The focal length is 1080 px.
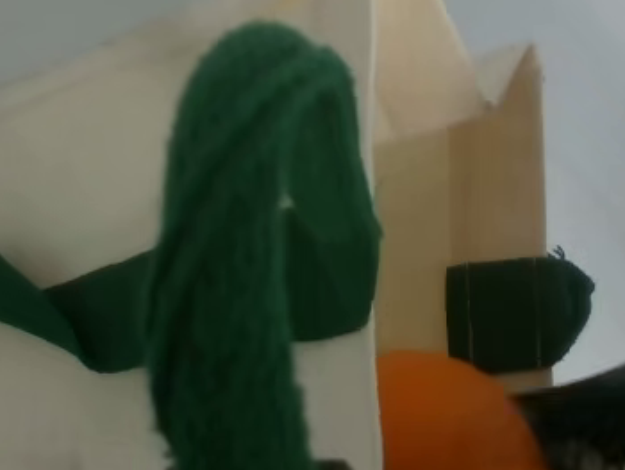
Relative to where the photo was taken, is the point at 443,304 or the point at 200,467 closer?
the point at 200,467

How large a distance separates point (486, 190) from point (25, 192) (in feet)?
0.651

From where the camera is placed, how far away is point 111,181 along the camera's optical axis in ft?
1.432

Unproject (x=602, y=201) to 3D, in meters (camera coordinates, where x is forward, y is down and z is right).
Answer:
(0.519, -0.015, 0.134)

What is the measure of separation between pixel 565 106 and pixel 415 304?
13.2cm

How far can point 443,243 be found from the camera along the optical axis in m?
0.474

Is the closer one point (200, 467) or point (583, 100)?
point (200, 467)

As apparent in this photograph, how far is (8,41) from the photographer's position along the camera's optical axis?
472 millimetres

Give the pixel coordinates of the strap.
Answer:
(245,379)

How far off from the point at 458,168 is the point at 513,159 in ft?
0.080

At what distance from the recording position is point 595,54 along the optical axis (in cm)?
53.7

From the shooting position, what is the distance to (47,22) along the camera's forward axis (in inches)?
18.84

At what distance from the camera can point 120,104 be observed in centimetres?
44.6

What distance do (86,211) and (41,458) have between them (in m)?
0.100

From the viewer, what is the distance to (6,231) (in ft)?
1.457

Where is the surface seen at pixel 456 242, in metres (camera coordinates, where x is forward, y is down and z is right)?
(0.474, 0.003, 0.062)

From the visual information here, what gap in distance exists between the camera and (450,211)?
1.572ft
